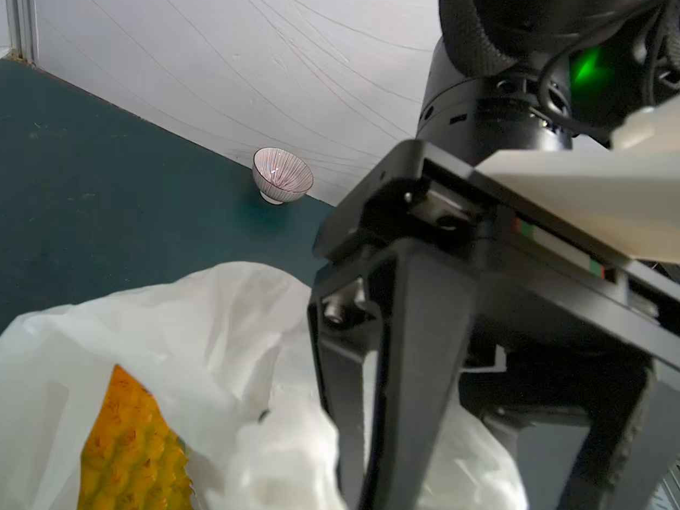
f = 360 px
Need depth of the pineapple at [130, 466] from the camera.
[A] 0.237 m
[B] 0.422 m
[A] 0.237 m
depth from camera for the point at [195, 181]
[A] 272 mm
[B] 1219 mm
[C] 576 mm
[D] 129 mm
[C] 576 mm
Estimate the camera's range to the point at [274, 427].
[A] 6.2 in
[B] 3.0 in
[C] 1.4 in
[B] 3.0 in
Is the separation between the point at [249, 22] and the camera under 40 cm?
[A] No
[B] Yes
[A] No
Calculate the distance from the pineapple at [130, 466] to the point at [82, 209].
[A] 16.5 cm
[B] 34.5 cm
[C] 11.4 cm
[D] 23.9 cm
[B] 34.5 cm
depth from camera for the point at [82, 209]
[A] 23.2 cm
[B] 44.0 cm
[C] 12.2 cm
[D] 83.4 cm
[B] 44.0 cm
